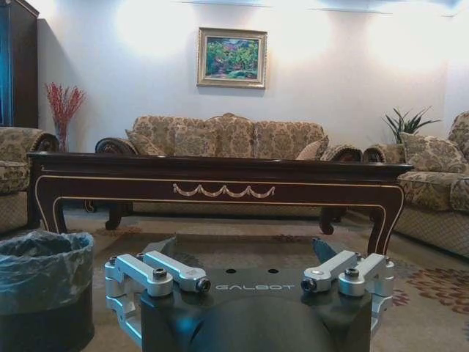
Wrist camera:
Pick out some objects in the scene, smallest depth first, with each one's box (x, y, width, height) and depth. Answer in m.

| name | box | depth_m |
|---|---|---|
| trash can | [0, 231, 94, 121] | 0.655 |
| patterned carpet | [66, 210, 403, 142] | 0.975 |
| dark wooden coffee table | [29, 152, 383, 102] | 1.267 |
| patterned cushion | [450, 177, 19, 34] | 1.443 |
| patterned cushion | [398, 172, 67, 39] | 1.622 |
| floral sofa | [363, 111, 106, 146] | 1.638 |
| floral sofa | [0, 128, 58, 106] | 1.734 |
| patterned cushion | [401, 133, 68, 41] | 2.003 |
| patterned cushion | [448, 111, 21, 49] | 2.202 |
| patterned cushion | [125, 130, 39, 25] | 2.560 |
| patterned cushion | [297, 136, 32, 24] | 2.695 |
| patterned cushion | [174, 125, 43, 32] | 2.871 |
| dark wooden cabinet | [0, 0, 39, 128] | 2.899 |
| patterned cushion | [133, 116, 71, 39] | 3.017 |
| patterned cushion | [254, 121, 71, 38] | 3.034 |
| floral sofa | [95, 113, 267, 104] | 3.062 |
| patterned cushion | [205, 113, 49, 45] | 3.063 |
| green potted plant | [383, 106, 57, 38] | 3.215 |
| framed painting | [197, 28, 70, 61] | 3.301 |

